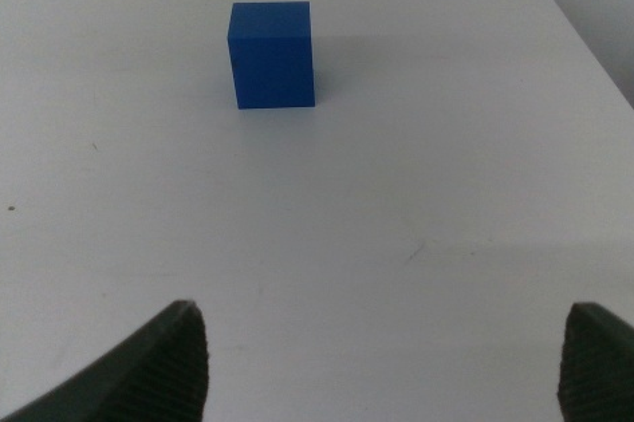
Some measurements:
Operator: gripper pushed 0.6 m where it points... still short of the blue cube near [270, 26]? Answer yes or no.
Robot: No
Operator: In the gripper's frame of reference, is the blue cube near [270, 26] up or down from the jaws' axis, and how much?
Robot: 0.034 m up
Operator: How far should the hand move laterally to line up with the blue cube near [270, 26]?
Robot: 0.060 m left
